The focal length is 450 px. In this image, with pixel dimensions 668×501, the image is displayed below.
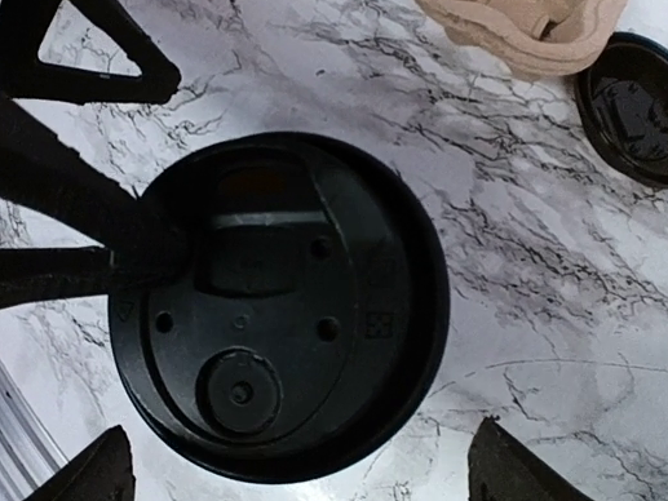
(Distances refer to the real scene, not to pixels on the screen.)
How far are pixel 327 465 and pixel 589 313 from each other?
163mm

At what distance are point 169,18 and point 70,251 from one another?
0.847 feet

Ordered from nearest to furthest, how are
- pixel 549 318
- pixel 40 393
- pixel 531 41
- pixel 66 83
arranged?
pixel 66 83 → pixel 531 41 → pixel 549 318 → pixel 40 393

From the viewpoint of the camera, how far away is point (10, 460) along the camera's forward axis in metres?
0.225

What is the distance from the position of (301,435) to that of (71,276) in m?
0.057

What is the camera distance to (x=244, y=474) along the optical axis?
0.287 feet

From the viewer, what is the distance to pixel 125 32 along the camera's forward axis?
135mm

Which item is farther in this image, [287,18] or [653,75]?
[287,18]

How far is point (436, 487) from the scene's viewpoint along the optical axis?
0.186m

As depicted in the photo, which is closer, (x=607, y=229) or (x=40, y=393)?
(x=607, y=229)

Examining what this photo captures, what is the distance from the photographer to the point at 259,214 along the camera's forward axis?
9.6 centimetres

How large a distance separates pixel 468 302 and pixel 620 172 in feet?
0.330

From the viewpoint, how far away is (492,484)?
85 millimetres

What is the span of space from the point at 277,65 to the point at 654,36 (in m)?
0.242

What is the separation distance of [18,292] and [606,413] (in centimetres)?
23.3

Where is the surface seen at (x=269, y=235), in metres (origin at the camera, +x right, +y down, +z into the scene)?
(-0.014, -0.003, 0.095)

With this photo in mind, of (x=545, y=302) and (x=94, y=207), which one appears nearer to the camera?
(x=94, y=207)

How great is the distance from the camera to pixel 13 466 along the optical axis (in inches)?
8.81

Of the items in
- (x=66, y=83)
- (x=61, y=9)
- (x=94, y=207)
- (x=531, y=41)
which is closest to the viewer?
(x=94, y=207)

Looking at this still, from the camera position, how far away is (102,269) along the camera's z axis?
84 millimetres

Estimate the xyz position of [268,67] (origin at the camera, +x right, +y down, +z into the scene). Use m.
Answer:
(-0.038, -0.108, 0.247)

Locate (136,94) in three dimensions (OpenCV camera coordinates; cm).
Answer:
(-7.6, -6.0, 15.3)

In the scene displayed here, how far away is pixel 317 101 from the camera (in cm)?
23.6
